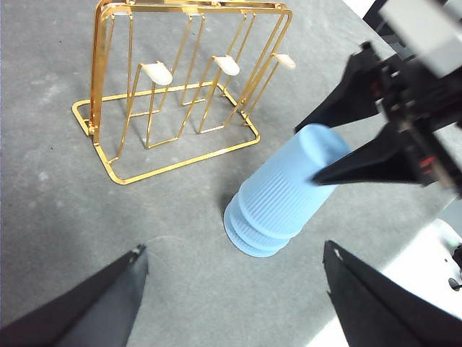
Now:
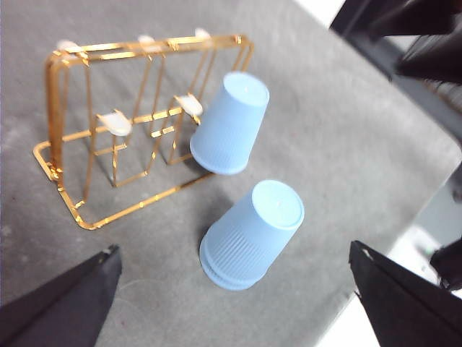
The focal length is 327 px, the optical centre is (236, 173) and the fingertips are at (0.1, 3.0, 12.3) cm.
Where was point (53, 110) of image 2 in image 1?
[97, 57]
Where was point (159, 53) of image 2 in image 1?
[200, 12]
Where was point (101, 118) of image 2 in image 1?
[144, 67]
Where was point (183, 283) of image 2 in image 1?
[207, 244]
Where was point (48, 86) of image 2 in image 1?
[95, 35]
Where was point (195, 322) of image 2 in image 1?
[217, 282]
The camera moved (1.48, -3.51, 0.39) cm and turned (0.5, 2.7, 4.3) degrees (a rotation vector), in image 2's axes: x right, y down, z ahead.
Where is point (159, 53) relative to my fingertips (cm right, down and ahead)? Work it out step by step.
Same point in image 1: (200, 12)
Lens distortion: small
Without the rotation = (200, 12) rotated by (-0.5, -2.7, -4.3) degrees = (173, 18)
Parallax in y = 18 - 53 = -35 px
Pixels from centre = 18 - 173 = -155 px
Depth = (focal length · move down - pixels from centre · move ahead) / parallax = (327 · (-3.51) - (-155) · 0.39) / (-35) = (-1147.77 - (-60.45)) / (-35) = -1087.32 / (-35) = 31.1 cm
Right of the camera ≈ -7.2 cm
Down from the camera ≈ -11.3 cm
From the fingertips = (right, down, depth) - fingertips = (-7.2, -11.3, 31.1) - (0.1, 3.0, 12.3) = (-7.3, -14.3, 18.8) cm
Would the fingertips close on that exact spot? no
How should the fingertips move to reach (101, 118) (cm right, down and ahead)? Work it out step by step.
Same point in image 1: (144, 67)
Lens distortion: small
Without the rotation = (144, 67) rotated by (-0.5, -2.7, -4.3) degrees = (120, 76)
Parallax in y = 76 - 118 = -42 px
Pixels from centre = 76 - 173 = -97 px
Depth = (focal length · move down - pixels from centre · move ahead) / parallax = (327 · (-3.51) - (-97) · 0.39) / (-42) = (-1147.77 - (-37.83)) / (-42) = -1109.94 / (-42) = 26.4 cm
Right of the camera = (x - centre x) · depth / focal length = (101 - 236) · 26.4 / 327 = -10.9 cm
Down from the camera = (y - centre y) · depth / focal length = (118 - 173) · 26.4 / 327 = -4.4 cm
From the fingertips = (right, down, depth) - fingertips = (-10.9, -4.4, 26.4) - (0.1, 3.0, 12.3) = (-11.0, -7.4, 14.1) cm
Would the fingertips close on that exact spot? no
